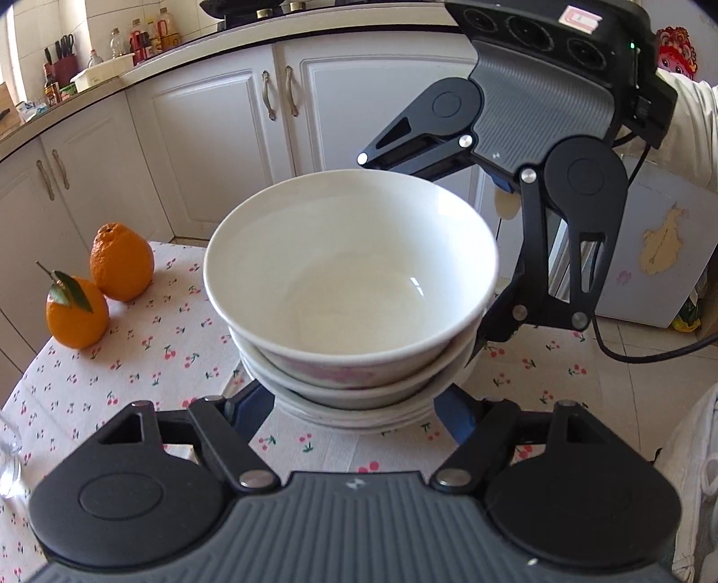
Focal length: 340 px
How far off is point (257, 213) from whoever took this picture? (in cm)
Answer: about 13.8 centimetres
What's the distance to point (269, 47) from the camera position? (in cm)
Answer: about 62.2 centimetres
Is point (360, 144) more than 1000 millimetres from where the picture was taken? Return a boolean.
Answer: false
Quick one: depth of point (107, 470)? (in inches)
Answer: about 1.9 inches
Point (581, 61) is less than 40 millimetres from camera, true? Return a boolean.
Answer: false
